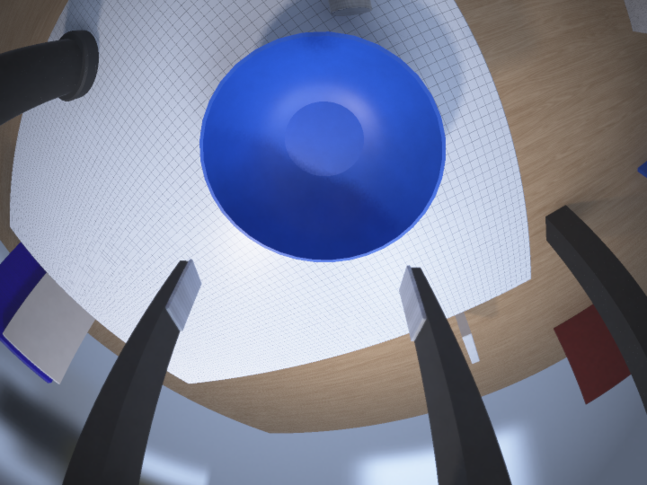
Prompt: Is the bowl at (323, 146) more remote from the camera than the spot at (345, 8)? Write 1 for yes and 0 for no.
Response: 1

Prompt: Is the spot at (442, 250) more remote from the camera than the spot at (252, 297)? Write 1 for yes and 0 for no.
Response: 0

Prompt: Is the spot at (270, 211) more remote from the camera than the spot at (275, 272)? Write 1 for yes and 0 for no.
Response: 0

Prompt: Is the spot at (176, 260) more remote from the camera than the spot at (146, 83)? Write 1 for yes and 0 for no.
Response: 1

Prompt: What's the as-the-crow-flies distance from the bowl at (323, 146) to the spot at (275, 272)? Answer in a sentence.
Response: It comes to 179mm.

